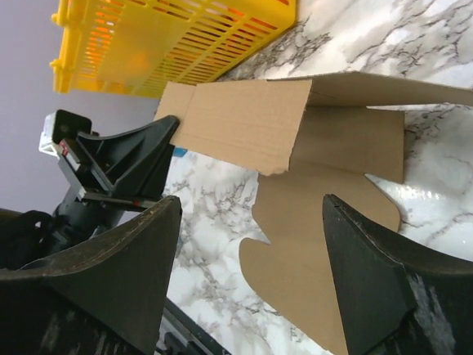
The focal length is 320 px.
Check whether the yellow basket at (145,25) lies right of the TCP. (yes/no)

no

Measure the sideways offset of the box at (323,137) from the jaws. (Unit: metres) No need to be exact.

right: 0.07 metres

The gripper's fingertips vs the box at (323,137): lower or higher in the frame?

lower

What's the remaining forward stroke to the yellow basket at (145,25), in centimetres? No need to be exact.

around 28 centimetres

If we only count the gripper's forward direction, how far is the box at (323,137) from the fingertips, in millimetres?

around 136 millimetres

